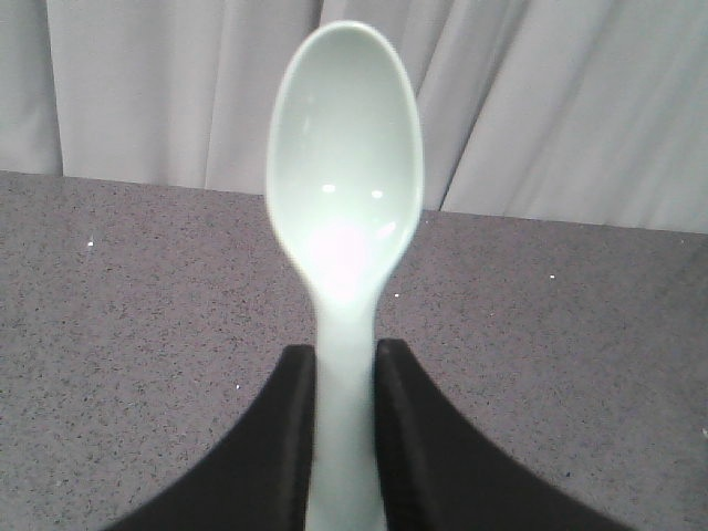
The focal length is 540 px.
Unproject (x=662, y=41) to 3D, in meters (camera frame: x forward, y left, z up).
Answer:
(0.679, -0.395, 0.247)

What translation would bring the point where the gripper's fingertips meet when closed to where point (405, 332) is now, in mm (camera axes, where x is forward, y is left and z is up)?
(465, -68, -67)

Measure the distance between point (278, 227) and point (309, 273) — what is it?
14 millimetres

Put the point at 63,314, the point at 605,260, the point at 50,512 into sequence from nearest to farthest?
the point at 50,512 → the point at 63,314 → the point at 605,260

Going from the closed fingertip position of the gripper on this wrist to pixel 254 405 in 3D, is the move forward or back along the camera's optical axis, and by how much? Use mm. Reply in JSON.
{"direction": "back", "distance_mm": 31}

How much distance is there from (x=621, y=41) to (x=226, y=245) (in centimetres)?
54.2

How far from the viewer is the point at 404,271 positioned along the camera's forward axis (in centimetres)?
66.3

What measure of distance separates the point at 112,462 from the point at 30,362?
121mm

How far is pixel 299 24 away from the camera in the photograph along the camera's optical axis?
59.3cm

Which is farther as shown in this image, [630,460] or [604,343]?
[604,343]

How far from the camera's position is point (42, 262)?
1.809ft

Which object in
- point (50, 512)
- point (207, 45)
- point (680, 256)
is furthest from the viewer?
point (680, 256)

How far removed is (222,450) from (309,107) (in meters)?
0.09

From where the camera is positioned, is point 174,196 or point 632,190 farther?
point 632,190

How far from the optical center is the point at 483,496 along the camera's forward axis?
66 mm

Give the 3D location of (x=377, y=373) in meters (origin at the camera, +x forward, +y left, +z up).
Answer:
(0.107, -0.007, -0.026)

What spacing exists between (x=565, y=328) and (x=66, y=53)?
2.064ft

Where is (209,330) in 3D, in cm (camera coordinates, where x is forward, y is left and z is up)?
(52.9, 12.7, -8.5)

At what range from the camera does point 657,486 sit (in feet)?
1.65

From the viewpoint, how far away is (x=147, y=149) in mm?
670

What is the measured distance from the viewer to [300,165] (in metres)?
0.13

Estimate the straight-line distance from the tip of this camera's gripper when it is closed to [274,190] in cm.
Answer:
4.7

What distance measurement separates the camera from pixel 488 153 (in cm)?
72.7

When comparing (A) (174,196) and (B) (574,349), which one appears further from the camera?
(A) (174,196)

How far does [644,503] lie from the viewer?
1.589 feet

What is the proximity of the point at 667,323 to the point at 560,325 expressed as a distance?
0.16m

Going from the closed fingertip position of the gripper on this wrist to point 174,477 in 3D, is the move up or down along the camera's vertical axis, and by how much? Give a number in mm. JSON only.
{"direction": "down", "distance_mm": 147}
